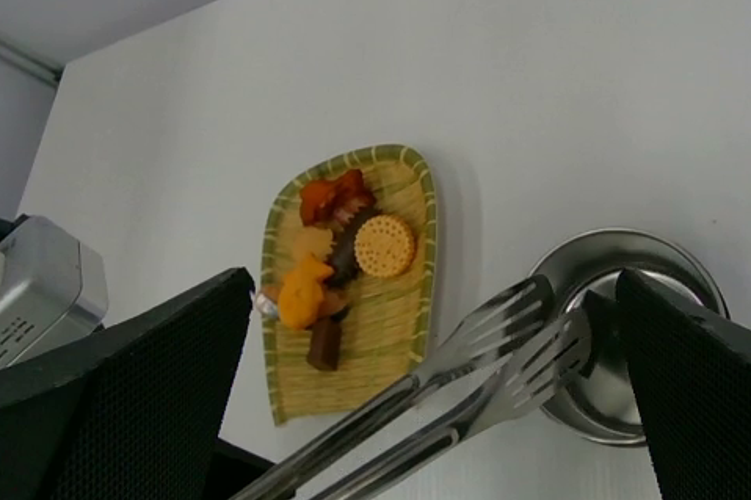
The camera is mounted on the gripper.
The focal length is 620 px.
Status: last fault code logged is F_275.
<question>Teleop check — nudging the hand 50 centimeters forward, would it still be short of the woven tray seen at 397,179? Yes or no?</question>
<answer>no</answer>
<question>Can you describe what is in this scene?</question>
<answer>A woven tray holding several small food-like items, including a round biscuit, sits on a white surface. To its right is a shiny metal bowl, and a pair of slotted metal tongs reaches in from the bottom. Dark gripper parts show at the lower edges, and part of a silver device is visible on the left.</answer>
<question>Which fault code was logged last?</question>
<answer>The last fault code logged was F_275.</answer>
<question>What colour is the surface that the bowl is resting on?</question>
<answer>The surface under the bowl is white.</answer>
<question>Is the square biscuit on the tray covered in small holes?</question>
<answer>The biscuit with small holes is round, not square.</answer>
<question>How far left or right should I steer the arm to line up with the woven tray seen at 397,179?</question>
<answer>Approximately 3.3 centimeters to the left.</answer>
